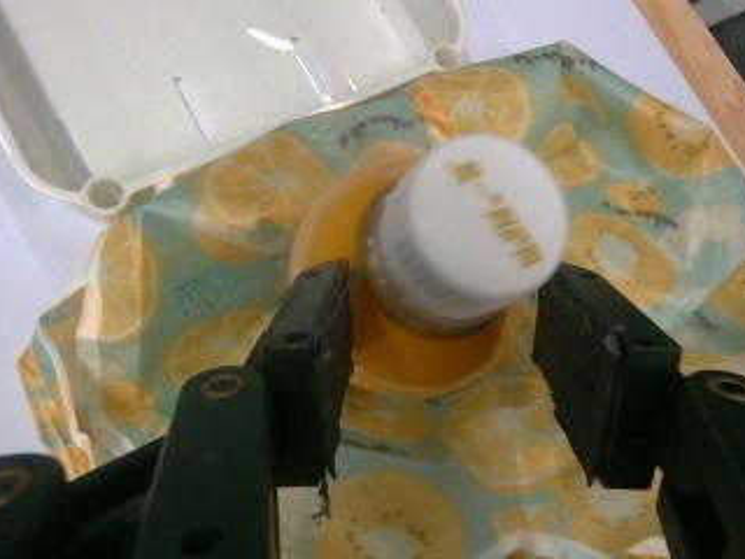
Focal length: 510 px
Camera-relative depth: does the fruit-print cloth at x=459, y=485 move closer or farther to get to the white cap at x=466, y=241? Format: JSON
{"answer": "closer"}
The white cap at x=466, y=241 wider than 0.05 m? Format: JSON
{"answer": false}
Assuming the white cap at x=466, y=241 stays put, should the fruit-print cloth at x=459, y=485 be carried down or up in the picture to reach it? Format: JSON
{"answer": "up"}
